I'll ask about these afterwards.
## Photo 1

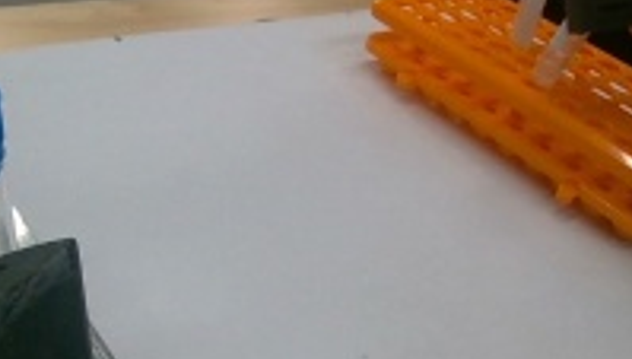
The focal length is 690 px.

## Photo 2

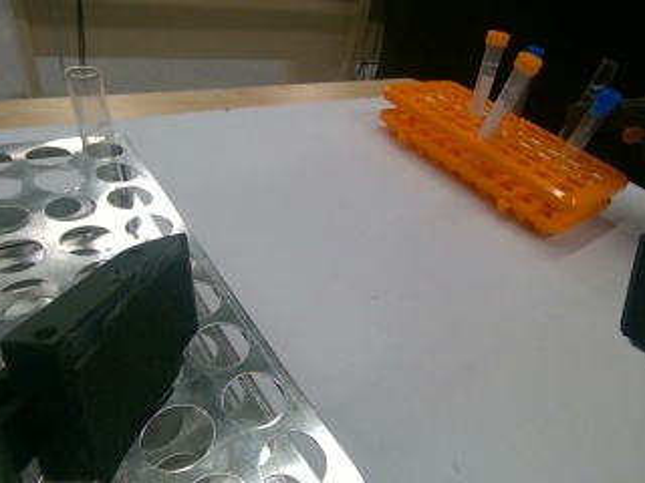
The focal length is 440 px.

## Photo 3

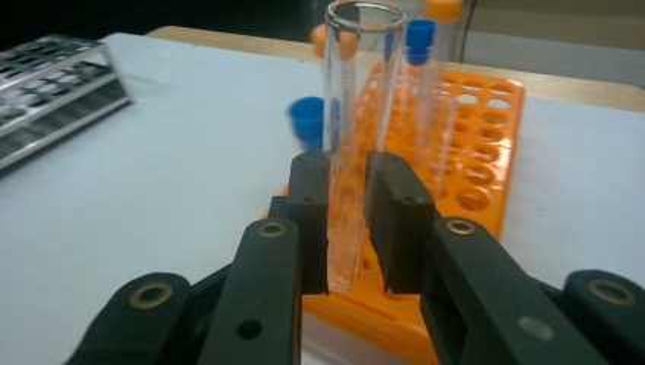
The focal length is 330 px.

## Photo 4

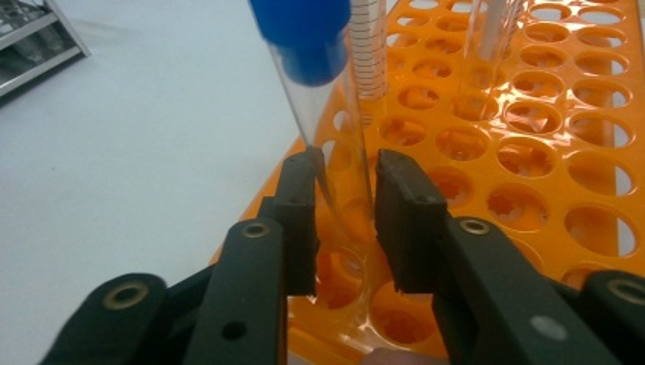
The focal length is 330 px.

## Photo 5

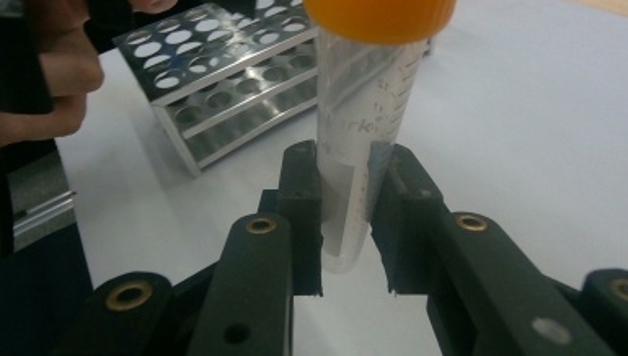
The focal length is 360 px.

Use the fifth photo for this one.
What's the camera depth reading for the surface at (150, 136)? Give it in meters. 0.304
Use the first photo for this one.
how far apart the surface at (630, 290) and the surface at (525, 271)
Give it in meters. 0.058
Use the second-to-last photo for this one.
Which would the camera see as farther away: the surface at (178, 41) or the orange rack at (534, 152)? surface at (178, 41)
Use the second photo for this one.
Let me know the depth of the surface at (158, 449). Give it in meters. 0.123
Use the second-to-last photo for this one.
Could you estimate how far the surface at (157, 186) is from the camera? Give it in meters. 0.198
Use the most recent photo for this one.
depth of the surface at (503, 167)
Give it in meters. 0.236
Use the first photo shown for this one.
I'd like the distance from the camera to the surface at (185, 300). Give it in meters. 0.283
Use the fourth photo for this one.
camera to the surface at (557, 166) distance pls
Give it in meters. 0.113
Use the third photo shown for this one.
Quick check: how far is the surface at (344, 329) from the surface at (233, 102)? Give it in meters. 0.295
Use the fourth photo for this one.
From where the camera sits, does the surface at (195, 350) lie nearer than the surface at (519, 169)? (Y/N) Y
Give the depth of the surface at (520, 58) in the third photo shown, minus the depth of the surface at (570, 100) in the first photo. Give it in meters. 0.953
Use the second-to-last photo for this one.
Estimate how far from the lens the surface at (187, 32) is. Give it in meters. 0.325
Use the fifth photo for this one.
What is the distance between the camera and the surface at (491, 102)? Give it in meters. 0.278
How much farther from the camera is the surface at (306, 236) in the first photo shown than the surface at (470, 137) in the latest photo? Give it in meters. 0.077
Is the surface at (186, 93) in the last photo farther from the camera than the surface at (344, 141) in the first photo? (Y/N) N
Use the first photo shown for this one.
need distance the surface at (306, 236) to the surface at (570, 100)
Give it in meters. 0.186
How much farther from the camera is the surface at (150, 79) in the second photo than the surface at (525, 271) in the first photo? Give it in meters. 1.225
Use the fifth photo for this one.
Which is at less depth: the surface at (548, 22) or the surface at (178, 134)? surface at (178, 134)
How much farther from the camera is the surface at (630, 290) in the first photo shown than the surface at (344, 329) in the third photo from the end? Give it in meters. 0.166
